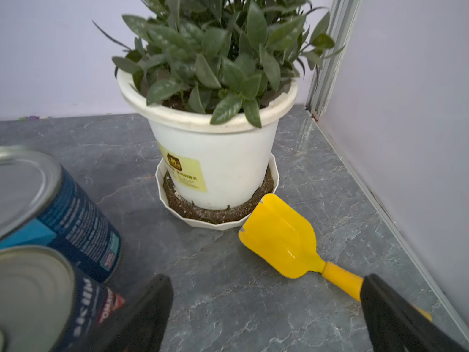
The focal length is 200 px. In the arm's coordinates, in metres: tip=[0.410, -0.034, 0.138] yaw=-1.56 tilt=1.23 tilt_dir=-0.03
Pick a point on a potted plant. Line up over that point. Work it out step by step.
Potted plant: pixel (222, 172)
Spot straight below the gripper: (250, 332)
Gap right in the picture ≈ -0.041 m
Gap up in the picture ≈ 0.111 m
Picture right, in the arm's axes = (cos(yaw), sin(yaw)) = (cos(-1.56), sin(-1.56)) = (0.011, -1.000)
Picture up, in the arm's axes = (-sin(yaw), cos(yaw)) = (1.000, 0.011)
Move = gap right × picture right + gap up × picture up = -0.041 × (0.011, -1.000) + 0.111 × (1.000, 0.011) = (0.111, 0.042) m
Target = tip + move = (0.410, -0.034) + (0.111, 0.042) = (0.521, 0.008) m
Length of the move = √(0.111² + 0.042²) = 0.119 m
Lined up to begin with (within 0.02 m)? 0.119 ≥ 0.02, so no
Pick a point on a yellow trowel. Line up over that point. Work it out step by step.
Yellow trowel: pixel (279, 238)
Spot straight below the gripper: (250, 332)
Gap right in the picture ≈ 0.028 m
Gap up in the picture ≈ 0.082 m
Picture right, in the arm's axes = (cos(yaw), sin(yaw)) = (cos(-1.56), sin(-1.56)) = (0.011, -1.000)
Picture up, in the arm's axes = (-sin(yaw), cos(yaw)) = (1.000, 0.011)
Move = gap right × picture right + gap up × picture up = 0.028 × (0.011, -1.000) + 0.082 × (1.000, 0.011) = (0.082, -0.027) m
Target = tip + move = (0.410, -0.034) + (0.082, -0.027) = (0.492, -0.061) m
Length of the move = √(0.082² + (-0.027)²) = 0.086 m
Lined up to begin with (within 0.02 m)? 0.086 ≥ 0.02, so no
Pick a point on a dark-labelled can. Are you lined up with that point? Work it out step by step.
Dark-labelled can: pixel (39, 296)
Spot straight below the gripper: (250, 332)
Gap right in the picture ≈ -0.112 m
Gap up in the picture ≈ -0.003 m
Picture right, in the arm's axes = (cos(yaw), sin(yaw)) = (cos(-1.56), sin(-1.56)) = (0.011, -1.000)
Picture up, in the arm's axes = (-sin(yaw), cos(yaw)) = (1.000, 0.011)
Move = gap right × picture right + gap up × picture up = -0.112 × (0.011, -1.000) + (-0.003) × (1.000, 0.011) = (-0.004, 0.112) m
Target = tip + move = (0.410, -0.034) + (-0.004, 0.112) = (0.406, 0.078) m
Length of the move = √((-0.004)² + 0.112²) = 0.112 m
Lined up (within 0.02 m)? 0.112 ≥ 0.02, so no
